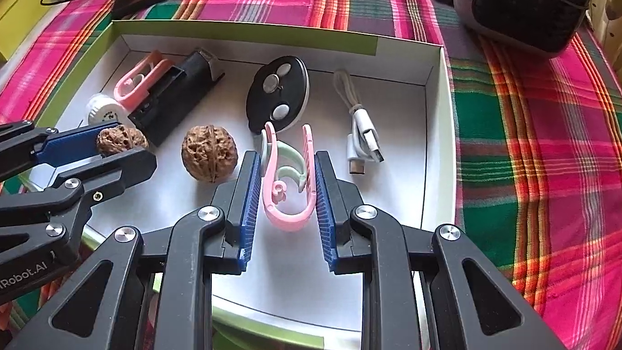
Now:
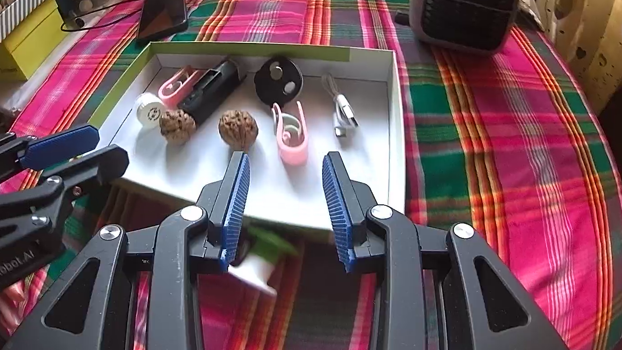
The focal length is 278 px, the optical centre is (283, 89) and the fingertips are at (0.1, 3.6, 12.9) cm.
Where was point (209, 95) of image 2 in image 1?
[169, 103]
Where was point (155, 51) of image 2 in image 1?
[119, 32]
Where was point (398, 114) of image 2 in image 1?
[447, 144]
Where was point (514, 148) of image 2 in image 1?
[571, 193]
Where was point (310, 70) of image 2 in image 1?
[319, 62]
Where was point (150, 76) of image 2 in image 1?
[116, 61]
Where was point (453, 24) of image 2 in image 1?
[510, 11]
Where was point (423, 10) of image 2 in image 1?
out of view
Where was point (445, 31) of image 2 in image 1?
[500, 20]
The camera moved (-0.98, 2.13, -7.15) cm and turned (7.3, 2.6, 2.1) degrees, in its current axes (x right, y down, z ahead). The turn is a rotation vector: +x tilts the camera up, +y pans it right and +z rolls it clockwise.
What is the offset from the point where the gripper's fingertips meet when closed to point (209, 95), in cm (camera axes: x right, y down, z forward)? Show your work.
Same point in image 1: (169, 103)
Lens distortion: small
Without the rotation = (169, 103) rotated by (-7.3, -2.6, -2.1) degrees = (153, 144)
Shift in x = 153 - 209 = -56 px
Pixels from centre = 153 - 283 = -130 px
Depth = (focal length * move right - pixels from centre * move ahead) / shift = (278 * (-0.98) - (-130) * (-7.15)) / (-56) = (-272.44 - 929.5) / (-56) = -1201.94 / (-56) = 21.5 cm
Right of the camera = (x - centre x) * depth / focal length = (209 - 283) * 21.5 / 278 = -5.7 cm
Down from the camera = (y - centre y) * depth / focal length = (95 - 89) * 21.5 / 278 = 0.5 cm
Offset = (right, down, depth) - fingertips = (-5.7, 0.5, 21.5) - (0.1, 3.6, 12.9) = (-5.8, -3.1, 8.6) cm
If I closed now, would that point be between the fingertips? no
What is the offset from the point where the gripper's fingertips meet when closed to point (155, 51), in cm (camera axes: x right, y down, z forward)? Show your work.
Same point in image 1: (119, 32)
Lens distortion: too large to triangulate
Depth by eye: about 26.4 cm
Right of the camera: about -13.2 cm
Down from the camera: about -3.9 cm
Offset = (right, down, depth) - fingertips = (-13.2, -3.9, 26.4) - (0.1, 3.6, 12.9) = (-13.3, -7.5, 13.5) cm
If I closed now, would that point be between the fingertips? no
